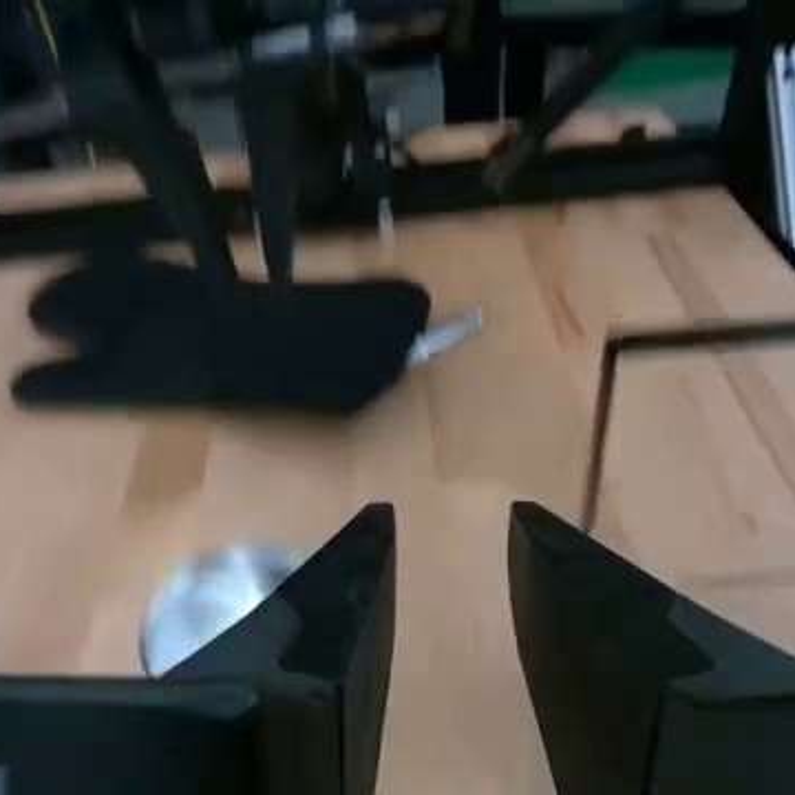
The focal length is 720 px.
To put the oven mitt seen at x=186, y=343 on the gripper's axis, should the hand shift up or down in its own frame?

For pointing at the oven mitt seen at x=186, y=343, the required vertical shift in the gripper's own frame is down.

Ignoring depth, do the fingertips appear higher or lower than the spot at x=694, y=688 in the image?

The fingertips are higher in the image.

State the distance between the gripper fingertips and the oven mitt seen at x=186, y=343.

From the fingertips, the distance to the oven mitt seen at x=186, y=343 comes to 0.426 metres.

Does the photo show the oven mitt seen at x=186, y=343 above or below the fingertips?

In the photo, the oven mitt seen at x=186, y=343 is above the fingertips.

